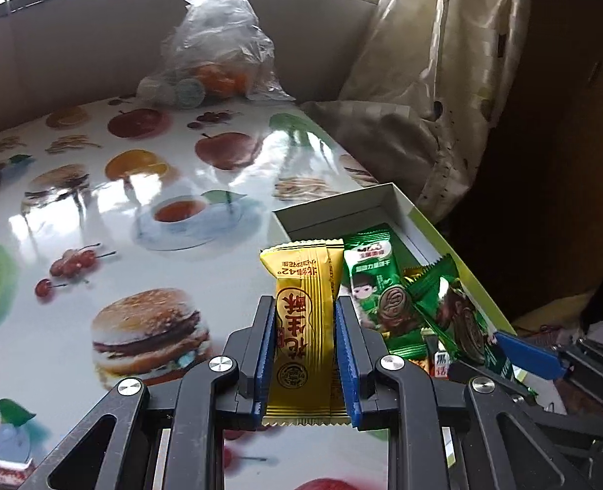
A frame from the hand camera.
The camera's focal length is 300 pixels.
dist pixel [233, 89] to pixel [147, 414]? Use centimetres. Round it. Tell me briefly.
About 46 centimetres apart.
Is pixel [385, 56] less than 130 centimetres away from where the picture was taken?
yes
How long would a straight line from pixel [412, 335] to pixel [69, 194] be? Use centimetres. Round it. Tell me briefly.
About 36 centimetres, straight-line.
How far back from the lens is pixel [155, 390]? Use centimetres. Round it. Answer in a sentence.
That's 7 centimetres.
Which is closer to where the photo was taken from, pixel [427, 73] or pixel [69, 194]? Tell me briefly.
Pixel [69, 194], it seems.
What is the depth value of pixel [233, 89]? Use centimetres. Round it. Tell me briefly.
About 42 centimetres.
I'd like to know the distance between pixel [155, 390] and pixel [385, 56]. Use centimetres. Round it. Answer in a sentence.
They're about 73 centimetres apart.
